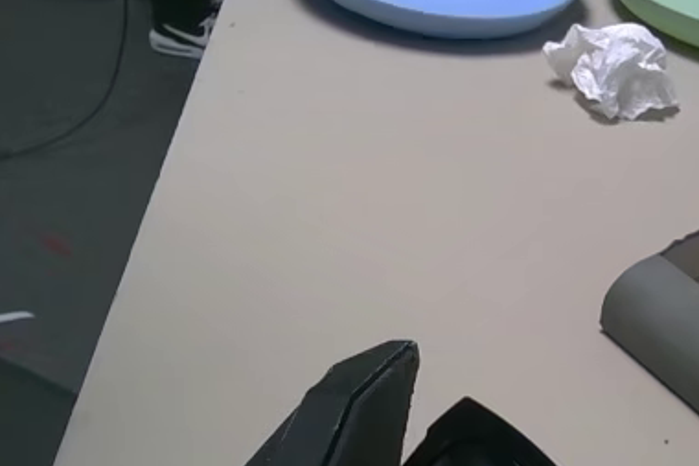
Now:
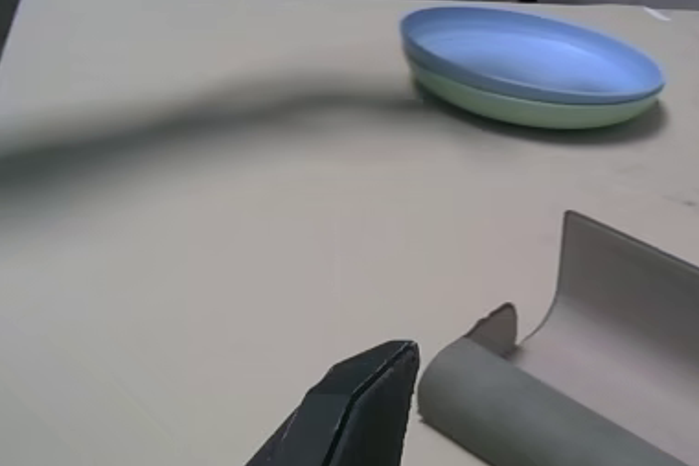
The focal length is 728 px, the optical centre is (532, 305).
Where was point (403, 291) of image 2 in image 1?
[592, 208]
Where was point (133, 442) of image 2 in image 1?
[337, 308]
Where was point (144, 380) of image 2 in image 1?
[349, 253]
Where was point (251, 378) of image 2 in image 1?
[444, 267]
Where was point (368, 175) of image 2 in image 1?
[565, 91]
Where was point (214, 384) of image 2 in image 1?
[410, 267]
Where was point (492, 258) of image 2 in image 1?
[682, 188]
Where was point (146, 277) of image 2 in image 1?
[354, 160]
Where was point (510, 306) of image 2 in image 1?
out of view
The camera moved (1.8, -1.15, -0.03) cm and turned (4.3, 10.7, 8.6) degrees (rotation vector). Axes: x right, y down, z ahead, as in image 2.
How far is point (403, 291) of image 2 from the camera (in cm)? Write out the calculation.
Match in image 1: (592, 208)
Lens distortion: small
With the camera's turn undone = (592, 208) rotated by (-4.3, -10.7, -8.6) degrees = (445, 265)
Shift in x = 445 − 403 = 42 px
Pixels from centre = 445 − 532 = -87 px
Depth = (focal length × move right − pixels from centre × move ahead) ÷ shift = (728 × 1.8 − (-87) × (-0.03)) ÷ 42 = (1310.4 − 2.61) ÷ 42 = 1307.79 ÷ 42 = 31.1 cm
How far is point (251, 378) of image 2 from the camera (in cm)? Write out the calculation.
Match in image 1: (444, 267)
Lens distortion: small
With the camera's turn undone = (444, 267) rotated by (-4.3, -10.7, -8.6) degrees = (301, 346)
Shift in x = 301 − 251 = 50 px
Pixels from centre = 301 − 532 = -231 px
Depth = (focal length × move right − pixels from centre × move ahead) ÷ shift = (728 × 1.8 − (-231) × (-0.03)) ÷ 50 = (1310.4 − 6.93) ÷ 50 = 1303.47 ÷ 50 = 26.1 cm
